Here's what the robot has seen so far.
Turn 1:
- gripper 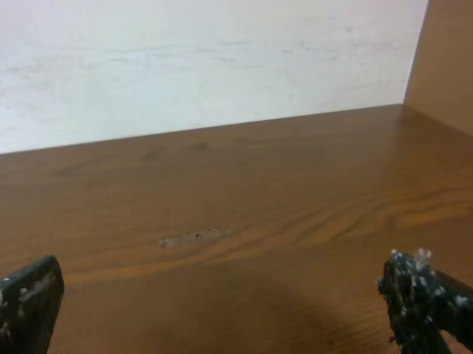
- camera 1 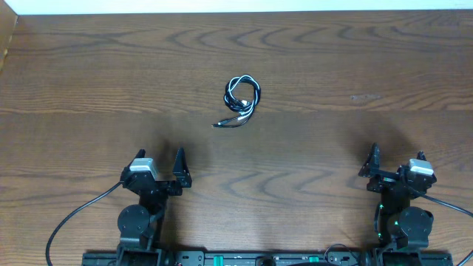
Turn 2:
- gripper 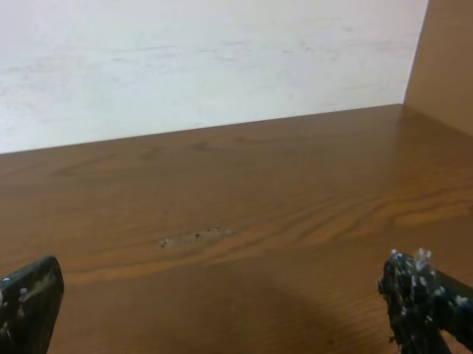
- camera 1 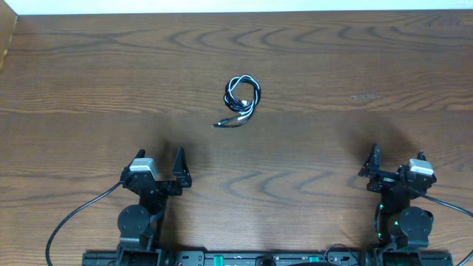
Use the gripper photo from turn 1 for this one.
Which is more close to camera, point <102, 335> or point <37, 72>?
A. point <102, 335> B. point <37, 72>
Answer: A
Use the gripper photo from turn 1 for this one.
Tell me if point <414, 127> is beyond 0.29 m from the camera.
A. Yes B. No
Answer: A
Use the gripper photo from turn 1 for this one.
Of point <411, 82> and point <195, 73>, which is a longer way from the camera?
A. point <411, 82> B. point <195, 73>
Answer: A
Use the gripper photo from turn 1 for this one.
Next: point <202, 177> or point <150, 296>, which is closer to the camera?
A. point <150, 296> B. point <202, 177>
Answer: A
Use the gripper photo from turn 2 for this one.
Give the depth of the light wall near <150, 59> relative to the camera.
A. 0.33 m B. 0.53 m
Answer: B
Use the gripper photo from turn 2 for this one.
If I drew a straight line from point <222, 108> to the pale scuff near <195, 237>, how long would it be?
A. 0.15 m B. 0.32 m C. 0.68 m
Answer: B
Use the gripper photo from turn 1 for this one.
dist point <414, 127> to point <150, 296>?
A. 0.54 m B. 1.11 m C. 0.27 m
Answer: A
